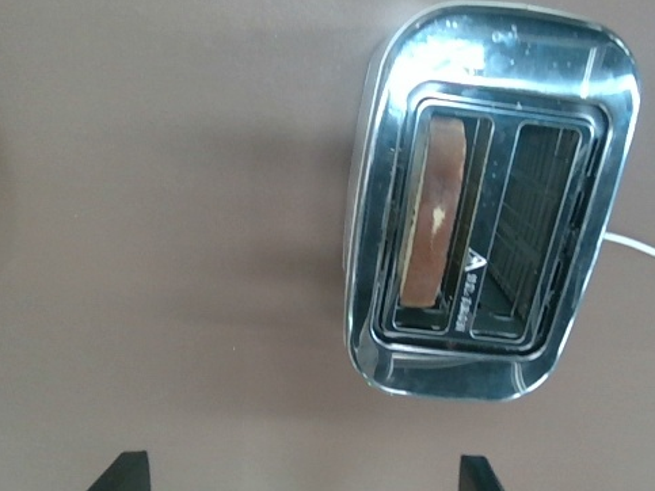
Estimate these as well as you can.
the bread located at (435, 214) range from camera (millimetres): 268
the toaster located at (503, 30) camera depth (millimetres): 287
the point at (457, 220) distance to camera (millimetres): 329
